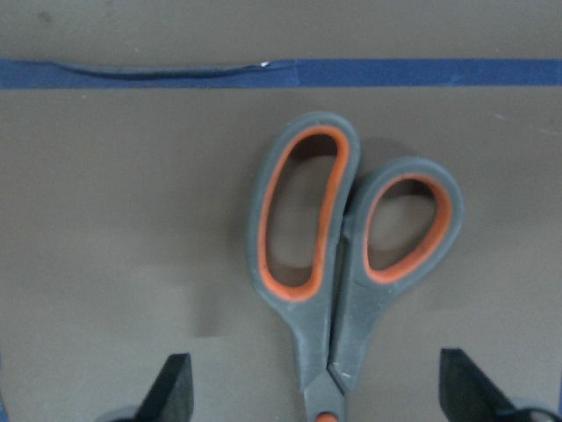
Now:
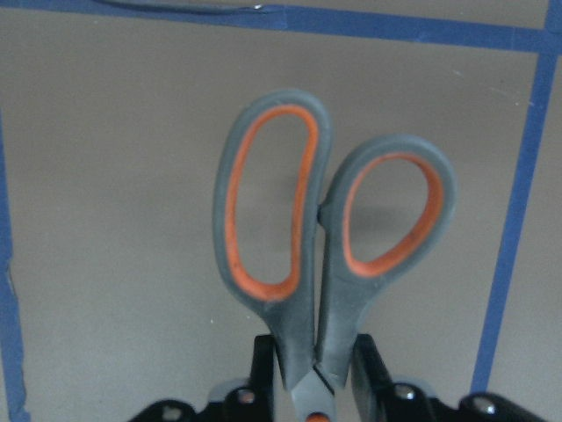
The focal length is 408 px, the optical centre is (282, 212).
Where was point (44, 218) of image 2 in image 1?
[35, 319]
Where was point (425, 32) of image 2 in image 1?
[457, 74]
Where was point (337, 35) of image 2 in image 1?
[357, 87]
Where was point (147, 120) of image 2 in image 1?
[147, 200]
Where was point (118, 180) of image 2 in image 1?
[116, 269]
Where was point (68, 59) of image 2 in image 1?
[55, 139]
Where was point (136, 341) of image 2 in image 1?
out of view
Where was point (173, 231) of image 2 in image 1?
[183, 323]
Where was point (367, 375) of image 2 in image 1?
on the gripper
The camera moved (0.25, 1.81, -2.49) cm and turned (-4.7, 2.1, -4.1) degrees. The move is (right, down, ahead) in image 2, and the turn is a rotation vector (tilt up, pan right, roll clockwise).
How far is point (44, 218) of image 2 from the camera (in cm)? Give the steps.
Same point in image 1: (35, 319)
Lens distortion: small
Without the rotation = (35, 319) rotated by (4.7, -2.1, 4.1) degrees = (12, 268)
Shift in y = 268 − 218 = 50 px
Pixels from centre = 268 − 212 = 56 px
Depth = (focal length × move down − pixels from centre × move ahead) / shift = (408 × 1.81 − 56 × (-2.49)) / 50 = (738.48 − (-139.44)) / 50 = 877.92 / 50 = 17.6 cm
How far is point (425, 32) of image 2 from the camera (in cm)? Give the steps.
Same point in image 1: (457, 74)
Lens distortion: small
Without the rotation = (457, 74) rotated by (4.7, -2.1, 4.1) degrees = (455, 51)
Shift in x = 455 − 425 = 30 px
Pixels from centre = 455 − 282 = 173 px
Depth = (focal length × move right − pixels from centre × move ahead) / shift = (408 × 0.25 − 173 × (-2.49)) / 30 = (102 − (-430.77)) / 30 = 532.77 / 30 = 17.8 cm
